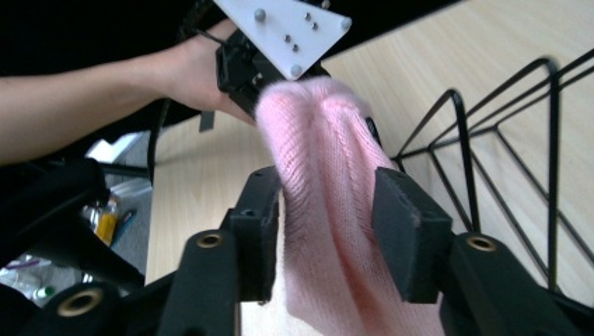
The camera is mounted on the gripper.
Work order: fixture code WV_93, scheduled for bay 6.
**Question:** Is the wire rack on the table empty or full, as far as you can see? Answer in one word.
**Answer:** Empty

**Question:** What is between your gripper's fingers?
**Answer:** A pink knitted fabric item

**Question:** Need depth of the cloth @ (315, 132) from the camera. Report lengths in cm. Round it. Write numbers in words.
**Answer:** thirteen centimetres

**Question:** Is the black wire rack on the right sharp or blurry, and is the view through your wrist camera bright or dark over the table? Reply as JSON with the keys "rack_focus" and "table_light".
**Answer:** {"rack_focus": "blurry", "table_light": "bright"}

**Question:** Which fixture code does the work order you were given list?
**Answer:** WV_93

